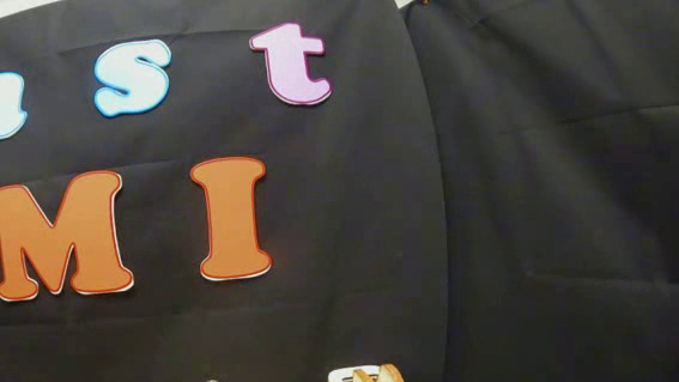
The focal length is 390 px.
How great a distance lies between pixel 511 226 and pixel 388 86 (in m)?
0.518

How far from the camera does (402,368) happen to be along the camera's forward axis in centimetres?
91.2

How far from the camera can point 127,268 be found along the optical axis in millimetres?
747

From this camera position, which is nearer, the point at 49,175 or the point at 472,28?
the point at 49,175

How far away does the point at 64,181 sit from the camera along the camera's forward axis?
0.724m

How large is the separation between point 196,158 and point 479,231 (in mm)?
704

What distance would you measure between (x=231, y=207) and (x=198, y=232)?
10.0 centimetres

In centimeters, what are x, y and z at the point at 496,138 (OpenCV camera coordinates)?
(39.1, -16.5, 89.8)

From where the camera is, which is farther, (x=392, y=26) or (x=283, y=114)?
(x=392, y=26)

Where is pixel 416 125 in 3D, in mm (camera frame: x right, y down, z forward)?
(213, -210, 1034)

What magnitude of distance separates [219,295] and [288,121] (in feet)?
1.619

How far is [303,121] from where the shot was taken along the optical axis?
0.931 m

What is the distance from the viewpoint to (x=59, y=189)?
716 mm

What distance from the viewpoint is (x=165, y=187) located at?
2.620 feet

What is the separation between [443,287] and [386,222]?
0.260m

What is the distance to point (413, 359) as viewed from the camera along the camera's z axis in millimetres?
927

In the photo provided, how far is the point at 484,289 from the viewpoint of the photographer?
2.901 feet

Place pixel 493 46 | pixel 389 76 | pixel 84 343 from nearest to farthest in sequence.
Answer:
pixel 84 343 → pixel 493 46 → pixel 389 76

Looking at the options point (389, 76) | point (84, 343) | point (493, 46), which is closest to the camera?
point (84, 343)

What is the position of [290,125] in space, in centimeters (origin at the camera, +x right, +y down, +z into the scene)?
(-11.1, -18.3, 91.8)

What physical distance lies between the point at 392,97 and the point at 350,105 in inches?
5.28

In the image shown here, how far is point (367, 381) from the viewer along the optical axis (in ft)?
1.816
